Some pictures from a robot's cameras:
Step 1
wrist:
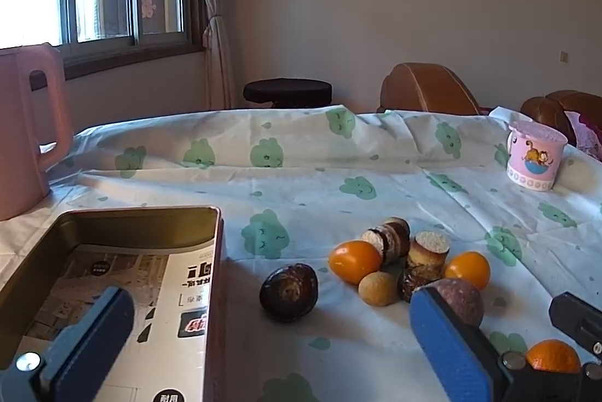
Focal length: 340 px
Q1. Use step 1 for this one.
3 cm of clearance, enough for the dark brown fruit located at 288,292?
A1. No

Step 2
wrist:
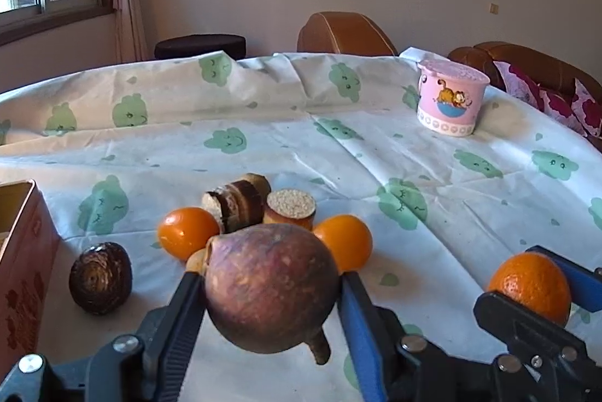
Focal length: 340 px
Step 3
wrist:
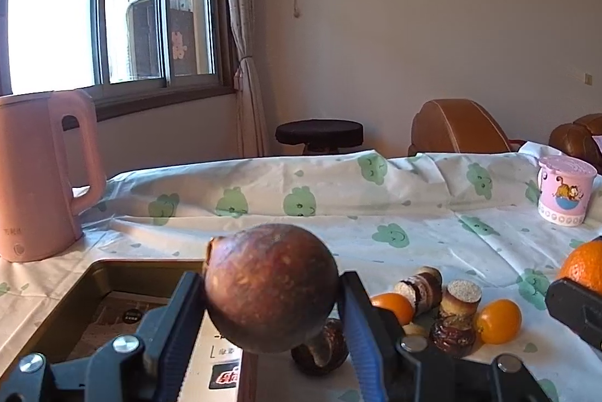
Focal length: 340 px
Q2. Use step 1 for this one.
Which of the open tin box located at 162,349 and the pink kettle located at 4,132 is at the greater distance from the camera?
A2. The pink kettle

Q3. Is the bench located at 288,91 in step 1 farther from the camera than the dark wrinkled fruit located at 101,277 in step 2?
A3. Yes

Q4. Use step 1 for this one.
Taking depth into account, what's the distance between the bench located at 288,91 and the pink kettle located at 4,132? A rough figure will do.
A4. Around 188 cm

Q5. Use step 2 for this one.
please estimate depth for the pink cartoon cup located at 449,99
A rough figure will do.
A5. Around 37 cm

